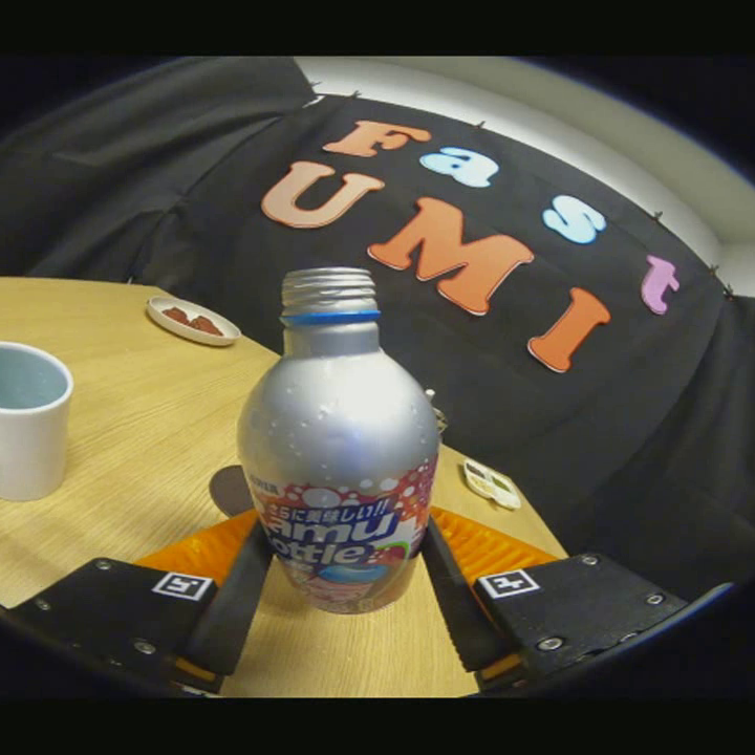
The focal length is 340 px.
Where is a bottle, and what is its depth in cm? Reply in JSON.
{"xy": [339, 428], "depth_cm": 9.0}
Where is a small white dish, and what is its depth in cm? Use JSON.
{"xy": [203, 337], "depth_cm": 59.1}
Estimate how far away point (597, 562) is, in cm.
7.2
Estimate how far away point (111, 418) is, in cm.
27.8
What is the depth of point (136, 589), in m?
0.07
